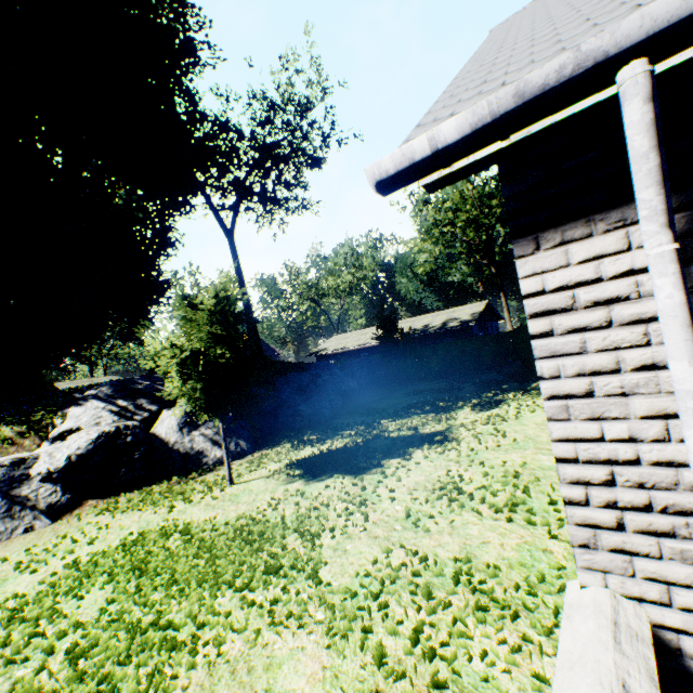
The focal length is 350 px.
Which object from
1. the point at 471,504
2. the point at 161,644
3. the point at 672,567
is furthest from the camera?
the point at 471,504

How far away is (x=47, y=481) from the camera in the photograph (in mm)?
8281

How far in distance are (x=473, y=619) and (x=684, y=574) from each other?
166cm

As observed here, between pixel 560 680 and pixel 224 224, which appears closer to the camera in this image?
pixel 560 680

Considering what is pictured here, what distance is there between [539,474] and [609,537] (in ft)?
13.0

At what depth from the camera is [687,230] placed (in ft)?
5.13

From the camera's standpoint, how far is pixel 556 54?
1697 millimetres

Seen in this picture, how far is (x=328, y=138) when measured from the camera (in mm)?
21062

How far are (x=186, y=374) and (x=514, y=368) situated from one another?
17688mm

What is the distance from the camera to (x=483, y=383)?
16.8m

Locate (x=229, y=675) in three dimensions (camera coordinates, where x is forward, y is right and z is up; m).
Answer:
(2.83, -0.96, -2.68)

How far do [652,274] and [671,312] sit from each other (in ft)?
0.61

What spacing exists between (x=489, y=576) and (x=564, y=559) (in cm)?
78

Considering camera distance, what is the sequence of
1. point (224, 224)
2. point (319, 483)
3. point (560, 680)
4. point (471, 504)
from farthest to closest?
1. point (224, 224)
2. point (319, 483)
3. point (471, 504)
4. point (560, 680)

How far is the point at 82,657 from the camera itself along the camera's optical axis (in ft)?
11.0

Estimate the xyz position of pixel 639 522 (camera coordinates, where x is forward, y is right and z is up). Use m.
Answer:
(1.75, 1.48, -0.89)

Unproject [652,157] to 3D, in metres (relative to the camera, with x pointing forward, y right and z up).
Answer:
(1.42, 1.25, 0.77)

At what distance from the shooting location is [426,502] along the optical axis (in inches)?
201

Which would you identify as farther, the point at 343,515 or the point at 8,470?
the point at 8,470

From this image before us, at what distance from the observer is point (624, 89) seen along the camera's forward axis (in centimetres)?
139

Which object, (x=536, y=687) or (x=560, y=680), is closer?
(x=560, y=680)

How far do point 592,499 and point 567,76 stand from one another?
79.7 inches

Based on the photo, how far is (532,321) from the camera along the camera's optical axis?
6.43 ft
